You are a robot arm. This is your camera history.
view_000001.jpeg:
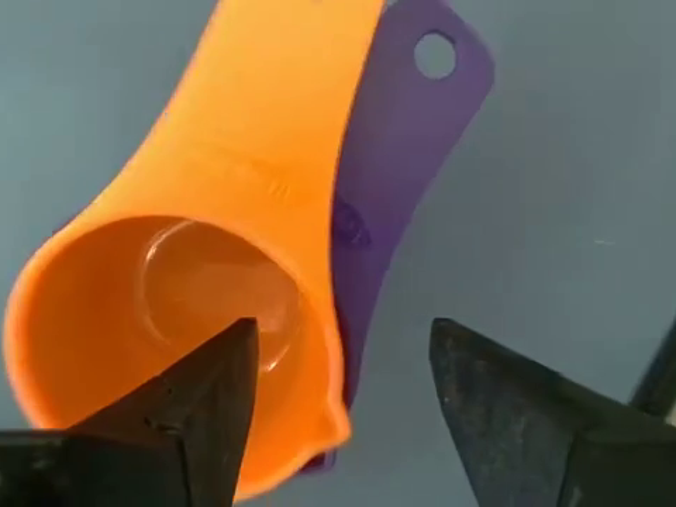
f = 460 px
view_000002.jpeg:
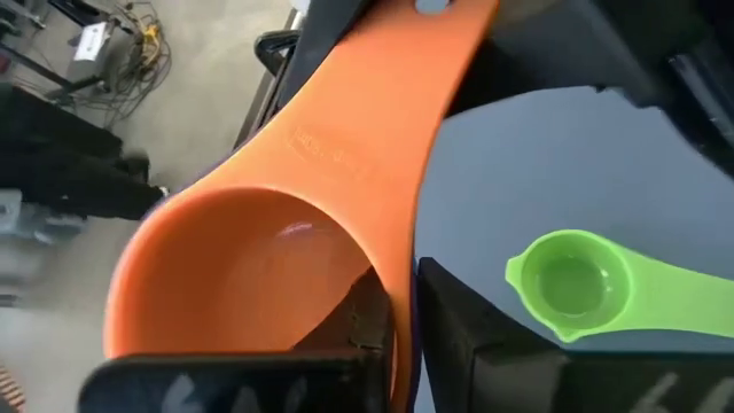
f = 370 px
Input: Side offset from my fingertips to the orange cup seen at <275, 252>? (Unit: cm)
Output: Left by 4.1 cm.
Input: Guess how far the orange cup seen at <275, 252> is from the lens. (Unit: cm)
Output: 12.1 cm.
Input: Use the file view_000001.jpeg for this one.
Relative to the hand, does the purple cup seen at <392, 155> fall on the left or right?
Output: Right.
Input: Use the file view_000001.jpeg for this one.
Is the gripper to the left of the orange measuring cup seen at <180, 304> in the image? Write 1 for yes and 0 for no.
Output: 0
